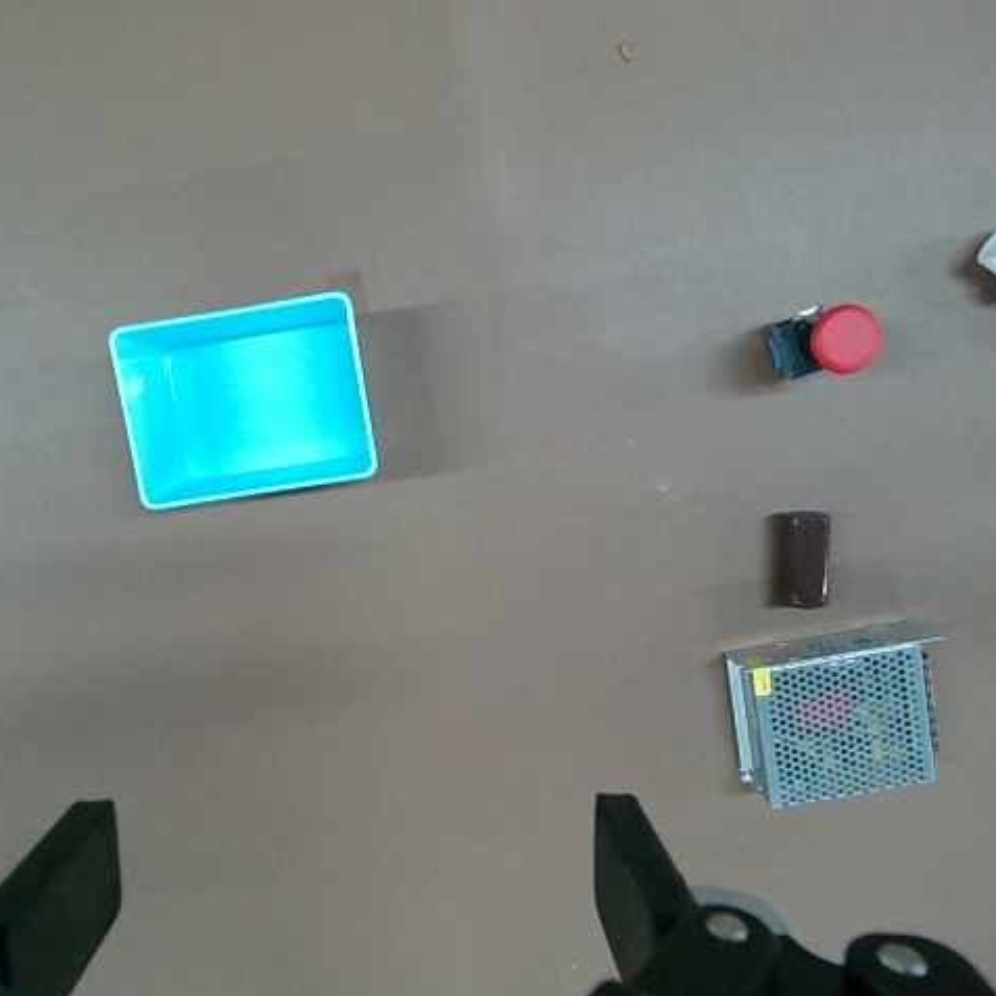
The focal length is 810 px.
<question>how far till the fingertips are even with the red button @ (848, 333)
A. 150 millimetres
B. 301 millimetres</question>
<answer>B</answer>
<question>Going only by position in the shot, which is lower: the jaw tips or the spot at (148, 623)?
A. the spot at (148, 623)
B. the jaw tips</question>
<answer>B</answer>
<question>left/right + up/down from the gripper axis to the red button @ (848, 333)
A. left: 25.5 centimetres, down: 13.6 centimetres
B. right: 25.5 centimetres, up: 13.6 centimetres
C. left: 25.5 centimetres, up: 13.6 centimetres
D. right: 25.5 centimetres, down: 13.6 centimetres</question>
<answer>B</answer>
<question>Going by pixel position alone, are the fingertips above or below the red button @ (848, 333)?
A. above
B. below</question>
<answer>B</answer>
